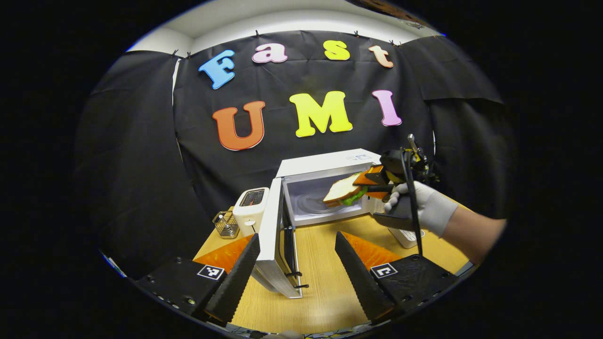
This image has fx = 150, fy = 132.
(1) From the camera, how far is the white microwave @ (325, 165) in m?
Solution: 0.498
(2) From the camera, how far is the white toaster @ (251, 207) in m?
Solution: 0.439
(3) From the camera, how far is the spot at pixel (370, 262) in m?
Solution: 0.081
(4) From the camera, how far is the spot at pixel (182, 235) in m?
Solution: 0.557
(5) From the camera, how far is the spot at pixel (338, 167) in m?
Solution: 0.447
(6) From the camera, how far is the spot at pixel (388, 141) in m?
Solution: 0.843
